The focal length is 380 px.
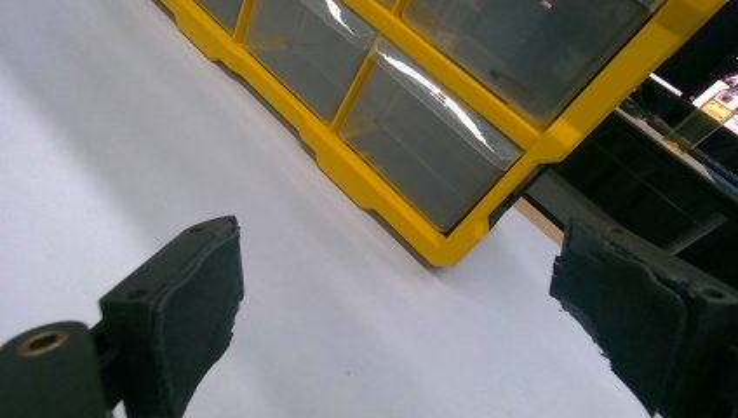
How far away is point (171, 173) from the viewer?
0.722 feet

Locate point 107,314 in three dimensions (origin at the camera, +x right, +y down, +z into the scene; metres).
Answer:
(-0.042, 0.017, 0.060)

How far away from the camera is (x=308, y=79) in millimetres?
289

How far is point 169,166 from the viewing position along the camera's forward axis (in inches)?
8.81

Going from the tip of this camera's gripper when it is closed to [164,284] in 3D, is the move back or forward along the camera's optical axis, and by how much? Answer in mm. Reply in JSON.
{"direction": "back", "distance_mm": 48}

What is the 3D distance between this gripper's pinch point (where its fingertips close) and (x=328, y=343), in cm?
10.5

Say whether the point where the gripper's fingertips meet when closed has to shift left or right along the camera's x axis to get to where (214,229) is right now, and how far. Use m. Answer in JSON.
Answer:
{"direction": "left", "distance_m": 0.044}

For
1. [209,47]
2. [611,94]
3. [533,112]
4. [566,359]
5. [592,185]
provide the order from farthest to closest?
1. [592,185]
2. [209,47]
3. [566,359]
4. [533,112]
5. [611,94]

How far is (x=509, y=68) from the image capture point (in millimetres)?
210

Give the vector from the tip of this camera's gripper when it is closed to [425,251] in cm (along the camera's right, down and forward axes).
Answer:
(3.1, 2.1, 15.1)

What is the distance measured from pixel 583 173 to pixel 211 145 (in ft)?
5.030

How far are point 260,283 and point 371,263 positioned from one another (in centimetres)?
7.8

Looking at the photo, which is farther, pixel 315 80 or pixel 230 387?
pixel 315 80

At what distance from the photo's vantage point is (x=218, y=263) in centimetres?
8.2

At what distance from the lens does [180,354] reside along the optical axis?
67 millimetres

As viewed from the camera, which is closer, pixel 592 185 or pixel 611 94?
pixel 611 94

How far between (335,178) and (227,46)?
0.476ft

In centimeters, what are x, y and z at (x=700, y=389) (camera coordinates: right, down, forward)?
(5.5, 3.0, 6.2)

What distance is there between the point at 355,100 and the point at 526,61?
0.116 metres

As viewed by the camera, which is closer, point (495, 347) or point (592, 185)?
point (495, 347)

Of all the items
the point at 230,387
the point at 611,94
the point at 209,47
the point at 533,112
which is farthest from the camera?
the point at 209,47

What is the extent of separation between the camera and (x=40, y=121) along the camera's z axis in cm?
20.3

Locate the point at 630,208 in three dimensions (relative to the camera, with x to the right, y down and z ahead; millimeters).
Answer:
(986, -8, 1403)

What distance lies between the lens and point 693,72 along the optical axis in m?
1.219

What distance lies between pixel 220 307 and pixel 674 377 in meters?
0.087

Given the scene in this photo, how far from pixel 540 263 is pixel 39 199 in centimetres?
37.5

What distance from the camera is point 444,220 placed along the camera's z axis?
259mm
